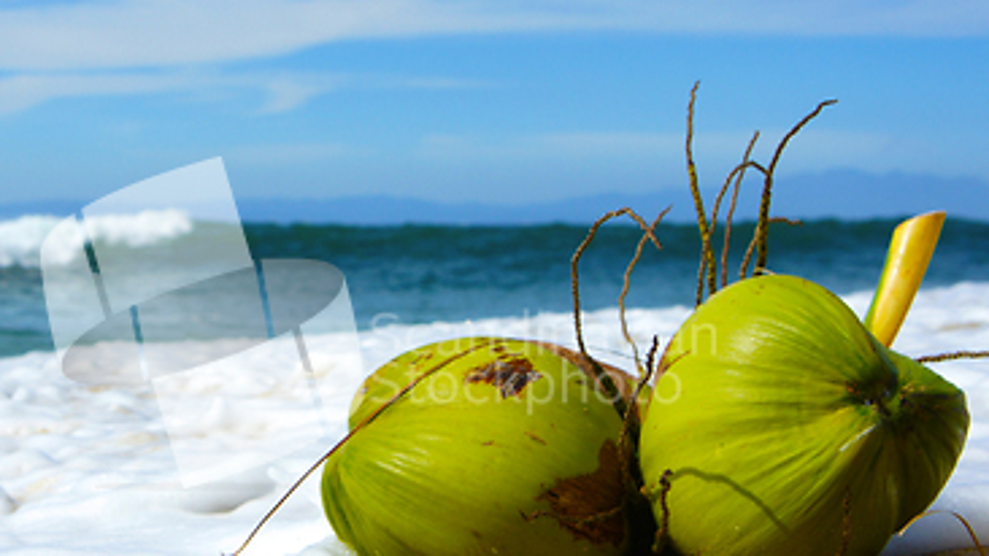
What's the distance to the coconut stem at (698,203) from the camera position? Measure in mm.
734
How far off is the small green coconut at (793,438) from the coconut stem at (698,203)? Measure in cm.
16
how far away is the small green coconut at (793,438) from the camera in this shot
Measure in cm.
65
